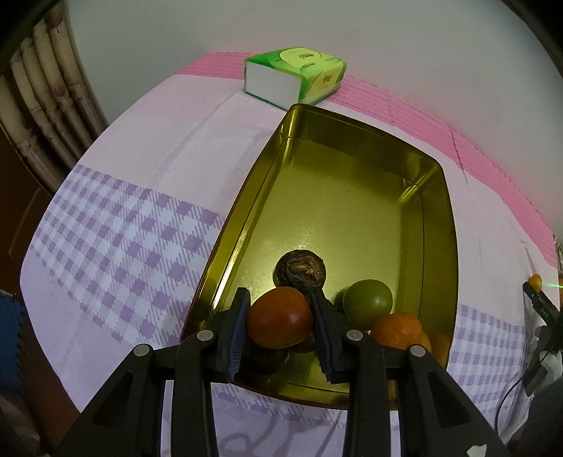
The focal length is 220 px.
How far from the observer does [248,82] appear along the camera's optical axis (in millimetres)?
247

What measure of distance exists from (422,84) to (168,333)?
21.67 inches

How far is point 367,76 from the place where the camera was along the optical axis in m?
0.32

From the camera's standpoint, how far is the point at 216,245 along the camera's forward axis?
0.399 ft

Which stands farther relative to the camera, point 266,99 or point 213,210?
point 266,99

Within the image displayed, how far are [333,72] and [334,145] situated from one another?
139 mm

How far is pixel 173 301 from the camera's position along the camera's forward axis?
0.15 m

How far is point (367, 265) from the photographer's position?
0.580ft

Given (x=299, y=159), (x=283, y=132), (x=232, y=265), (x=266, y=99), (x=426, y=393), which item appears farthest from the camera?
(x=266, y=99)

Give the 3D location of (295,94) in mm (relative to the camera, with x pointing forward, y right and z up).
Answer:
(228, 19, 180)

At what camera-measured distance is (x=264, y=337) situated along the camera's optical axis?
0.10 meters

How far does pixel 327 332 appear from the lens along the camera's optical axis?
0.08 metres

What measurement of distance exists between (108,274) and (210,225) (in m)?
0.11

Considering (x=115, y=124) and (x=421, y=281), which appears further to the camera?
(x=115, y=124)

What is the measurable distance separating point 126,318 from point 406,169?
12.48 inches

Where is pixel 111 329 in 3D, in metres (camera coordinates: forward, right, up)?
(0.131, -0.143, -0.077)

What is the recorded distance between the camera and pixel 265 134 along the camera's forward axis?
0.23 meters
